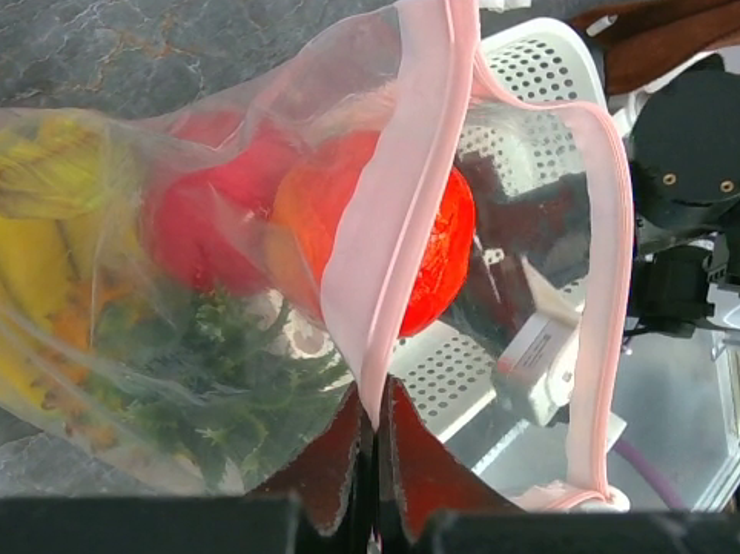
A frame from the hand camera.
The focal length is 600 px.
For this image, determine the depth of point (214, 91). About 40.4 cm.
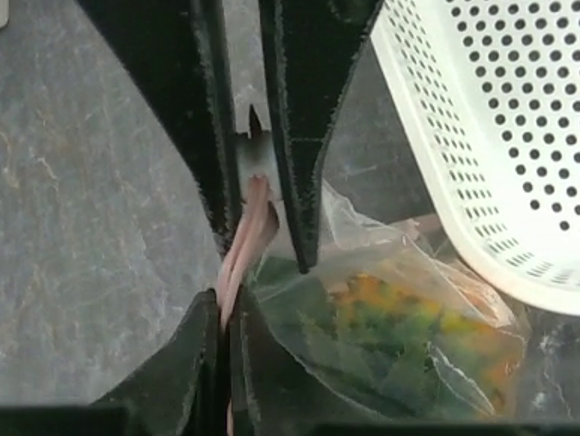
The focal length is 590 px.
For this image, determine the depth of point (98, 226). About 56.4 cm.
